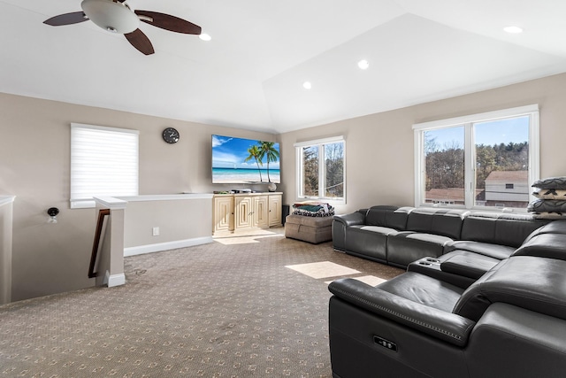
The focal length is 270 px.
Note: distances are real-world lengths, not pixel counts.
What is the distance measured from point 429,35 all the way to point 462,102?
4.33 ft

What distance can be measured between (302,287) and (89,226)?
156 inches

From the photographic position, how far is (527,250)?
169 cm

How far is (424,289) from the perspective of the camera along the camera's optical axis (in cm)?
195

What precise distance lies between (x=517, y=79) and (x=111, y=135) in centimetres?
649

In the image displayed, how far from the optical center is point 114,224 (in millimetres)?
3096

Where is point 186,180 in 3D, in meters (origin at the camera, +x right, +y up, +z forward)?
(-2.12, 0.19, 5.88)

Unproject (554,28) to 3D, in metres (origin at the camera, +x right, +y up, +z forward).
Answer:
(2.53, 1.50, 2.50)

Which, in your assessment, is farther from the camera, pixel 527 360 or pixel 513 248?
pixel 513 248

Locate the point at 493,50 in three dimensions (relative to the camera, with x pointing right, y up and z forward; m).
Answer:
(2.67, 1.75, 3.40)

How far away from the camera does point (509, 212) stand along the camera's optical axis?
3748 millimetres

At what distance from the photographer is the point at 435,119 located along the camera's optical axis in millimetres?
4473

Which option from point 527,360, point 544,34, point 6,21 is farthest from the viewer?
point 6,21

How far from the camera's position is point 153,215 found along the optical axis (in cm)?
462

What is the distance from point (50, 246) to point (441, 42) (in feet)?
21.6

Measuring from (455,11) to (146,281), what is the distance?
445 cm

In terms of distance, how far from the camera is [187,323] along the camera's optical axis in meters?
2.31

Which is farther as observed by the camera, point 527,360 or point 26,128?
point 26,128

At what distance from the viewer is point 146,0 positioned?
10.1ft

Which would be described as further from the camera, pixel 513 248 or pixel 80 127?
pixel 80 127

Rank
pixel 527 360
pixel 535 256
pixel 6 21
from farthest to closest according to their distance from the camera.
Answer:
pixel 6 21 > pixel 535 256 > pixel 527 360

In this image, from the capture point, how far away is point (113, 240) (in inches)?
123

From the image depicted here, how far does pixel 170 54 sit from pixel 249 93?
1.81 m
